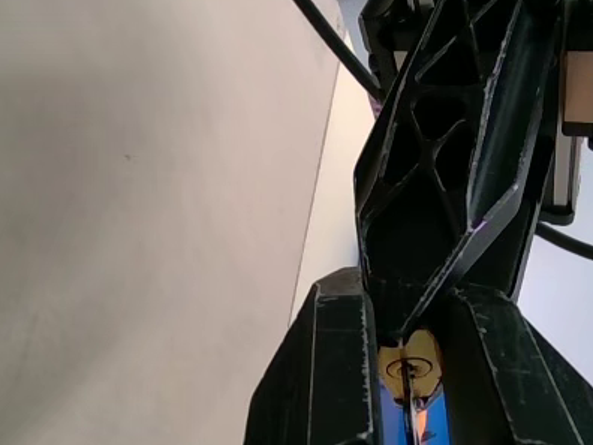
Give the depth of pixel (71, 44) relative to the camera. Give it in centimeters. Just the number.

22

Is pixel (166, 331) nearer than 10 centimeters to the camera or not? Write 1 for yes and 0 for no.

0

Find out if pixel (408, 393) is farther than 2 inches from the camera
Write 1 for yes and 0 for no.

1

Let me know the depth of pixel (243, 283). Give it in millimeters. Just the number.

314

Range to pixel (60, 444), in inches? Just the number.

7

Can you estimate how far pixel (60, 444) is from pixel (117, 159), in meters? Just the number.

0.10

